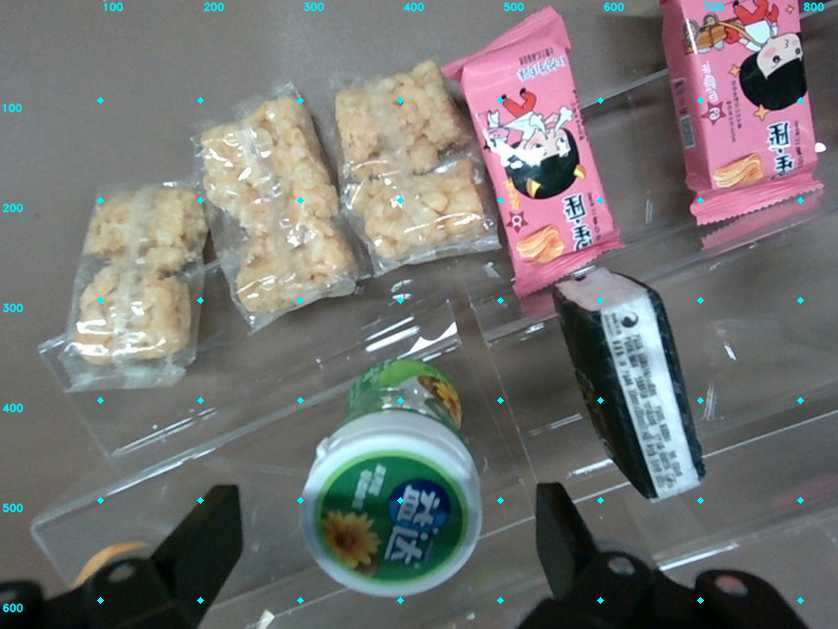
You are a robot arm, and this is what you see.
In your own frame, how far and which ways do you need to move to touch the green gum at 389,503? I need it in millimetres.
left: 1mm / down: 1mm / back: 7mm

